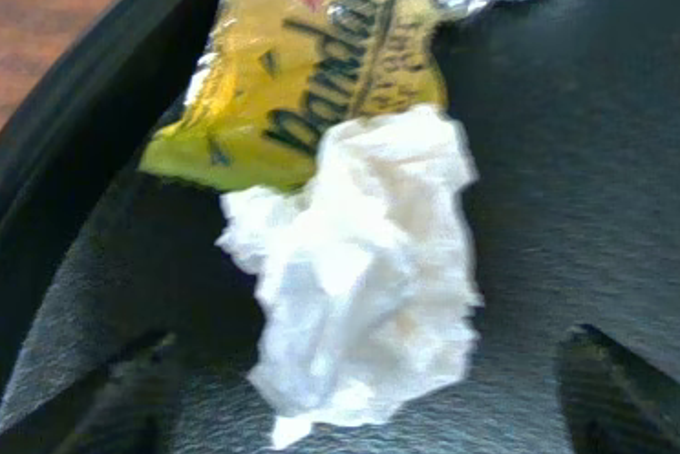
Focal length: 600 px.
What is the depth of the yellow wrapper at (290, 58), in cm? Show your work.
True size ~ 3.9 cm
Opposite edges: (214, 28), (408, 105)
Apparent size = sqrt((408 - 214)**2 + (105 - 28)**2) = 209 px
Depth = focal length * true size / apparent size = 600 * 3.9 / 209 = 11.2 cm
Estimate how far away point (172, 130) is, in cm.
10.8
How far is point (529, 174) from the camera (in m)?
0.14
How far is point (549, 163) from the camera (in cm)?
14.2
